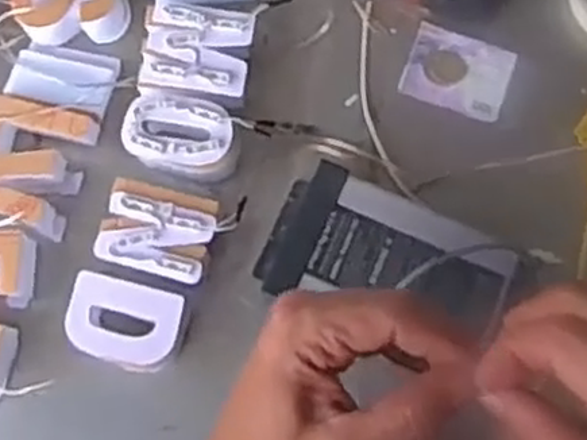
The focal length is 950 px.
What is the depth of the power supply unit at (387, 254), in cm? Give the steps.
Edges: (278, 213), (497, 317)
Actual size ≈ 17.9 cm
Size in the image = √((497 − 278)² + (317 − 213)²) = 242 px
Depth = focal length × actual size / size in the image = 950 × 17.9 / 242 = 70.3 cm
